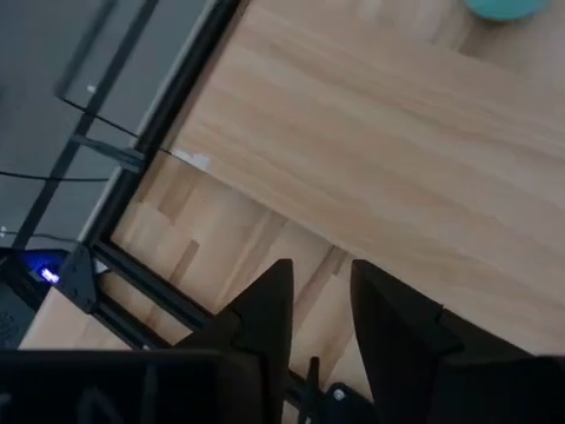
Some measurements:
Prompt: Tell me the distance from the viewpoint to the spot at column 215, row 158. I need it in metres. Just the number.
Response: 0.374

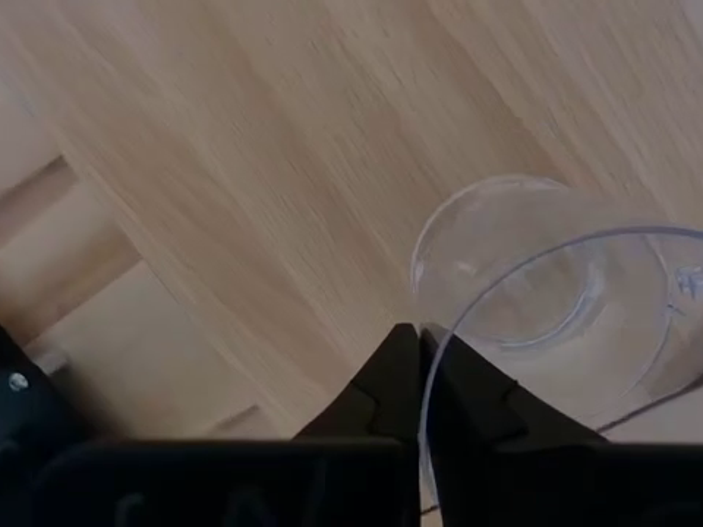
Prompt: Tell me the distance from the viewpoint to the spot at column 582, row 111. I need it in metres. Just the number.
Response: 0.149

